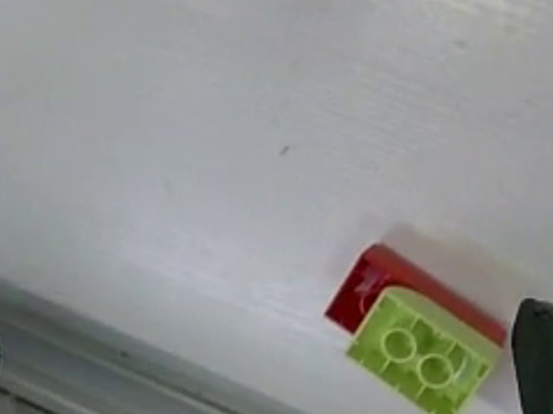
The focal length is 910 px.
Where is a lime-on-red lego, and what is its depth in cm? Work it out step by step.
Position in the image: (424, 345)
Endpoints: (368, 311), (477, 389)
Size in the image = sqrt((477 - 368)**2 + (389 - 311)**2) = 134 px
Physical size ~ 4.9 cm
Distance from the camera = focal length * physical size / size in the image = 910 * 4.9 / 134 = 33.3 cm
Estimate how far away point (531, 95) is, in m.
0.34
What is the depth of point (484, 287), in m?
0.36
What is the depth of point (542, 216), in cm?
34.7
